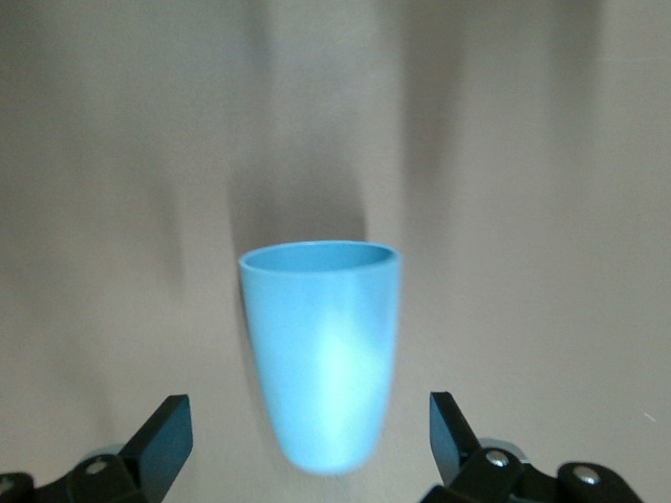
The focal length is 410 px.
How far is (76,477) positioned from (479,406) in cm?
23.2

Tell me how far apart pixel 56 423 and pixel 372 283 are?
19.8 cm

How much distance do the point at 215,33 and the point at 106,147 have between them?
0.087 meters

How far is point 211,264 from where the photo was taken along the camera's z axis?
23.5cm

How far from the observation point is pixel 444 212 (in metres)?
0.249

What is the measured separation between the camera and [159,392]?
9.33 inches

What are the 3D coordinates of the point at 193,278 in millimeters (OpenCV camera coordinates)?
(-84, 14, 234)

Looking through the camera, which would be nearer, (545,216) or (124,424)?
(124,424)

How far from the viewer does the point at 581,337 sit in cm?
27.0

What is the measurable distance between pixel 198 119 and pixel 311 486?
232 millimetres

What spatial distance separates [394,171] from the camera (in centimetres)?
24.3

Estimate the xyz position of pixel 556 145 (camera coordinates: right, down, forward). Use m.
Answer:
(0.137, -0.068, 0.253)

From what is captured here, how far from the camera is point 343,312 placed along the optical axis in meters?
0.187

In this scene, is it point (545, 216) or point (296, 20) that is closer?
point (296, 20)

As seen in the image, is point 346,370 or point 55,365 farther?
point 55,365

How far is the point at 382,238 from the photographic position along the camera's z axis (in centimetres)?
24.6

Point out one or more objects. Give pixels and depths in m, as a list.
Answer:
- cup (319, 351): 0.188 m

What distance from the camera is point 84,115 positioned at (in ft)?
0.717
